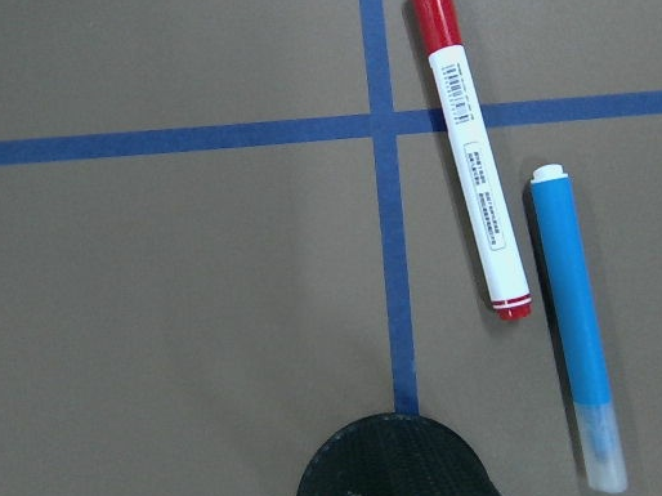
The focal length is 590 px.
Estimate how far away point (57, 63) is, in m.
0.248
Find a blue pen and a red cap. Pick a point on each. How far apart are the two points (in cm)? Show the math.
Blue pen: pixel (553, 199), depth ~ 23.9 cm
Red cap: pixel (433, 1), depth ~ 24.1 cm
Gap in the image plane ~ 9.3 cm
Depth gap = 24.1 - 23.9 = 0.2 cm
Straight-line distance = sqrt(gap in the image plane**2 + depth gap**2) = sqrt(9.3**2 + 0.2**2) = 9.3 cm
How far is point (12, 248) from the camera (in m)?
0.244
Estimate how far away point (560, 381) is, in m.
0.249
